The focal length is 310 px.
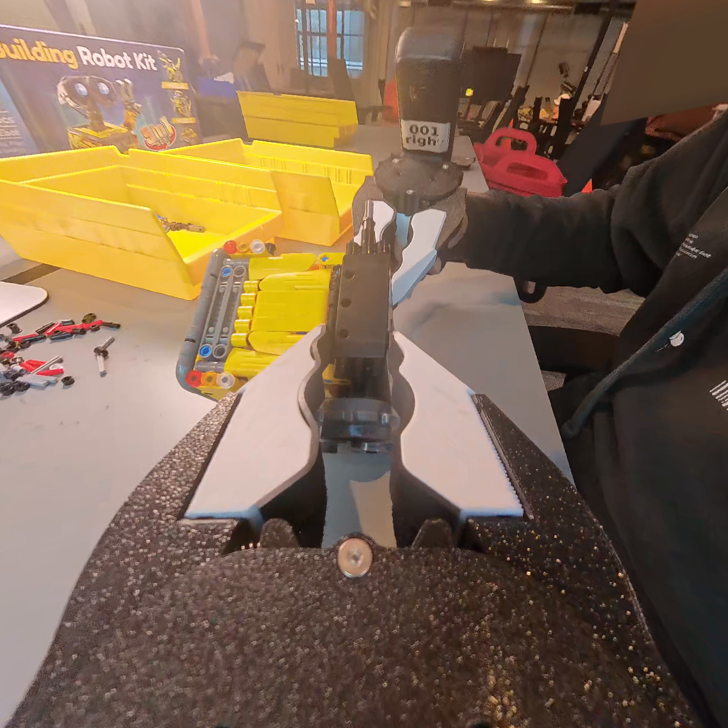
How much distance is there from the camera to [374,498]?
19.7cm

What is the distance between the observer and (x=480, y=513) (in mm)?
63

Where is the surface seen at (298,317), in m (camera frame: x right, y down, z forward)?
(-0.033, -0.024, 0.156)

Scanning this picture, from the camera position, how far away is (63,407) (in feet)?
0.762

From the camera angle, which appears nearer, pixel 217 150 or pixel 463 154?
pixel 217 150

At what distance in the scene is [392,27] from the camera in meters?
4.394

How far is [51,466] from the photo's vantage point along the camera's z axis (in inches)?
7.80

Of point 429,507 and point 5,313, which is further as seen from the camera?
point 5,313

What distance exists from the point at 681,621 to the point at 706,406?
105mm

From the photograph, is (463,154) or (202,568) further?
(463,154)

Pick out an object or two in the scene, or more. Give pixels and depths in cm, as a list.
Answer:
- grey table [99,473]: 19.7 cm
- kit box [94,86]: 45.2 cm
- yellow building-brick model [283,308]: 15.9 cm

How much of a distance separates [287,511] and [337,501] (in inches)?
5.40

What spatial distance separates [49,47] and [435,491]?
709 millimetres

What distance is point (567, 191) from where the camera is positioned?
873 mm

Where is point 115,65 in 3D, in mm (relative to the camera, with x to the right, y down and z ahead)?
(-374, -449, 460)

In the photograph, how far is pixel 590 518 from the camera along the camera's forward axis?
0.204 ft

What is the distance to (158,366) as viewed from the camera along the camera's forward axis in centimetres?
27.2

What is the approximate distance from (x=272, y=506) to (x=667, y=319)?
294mm
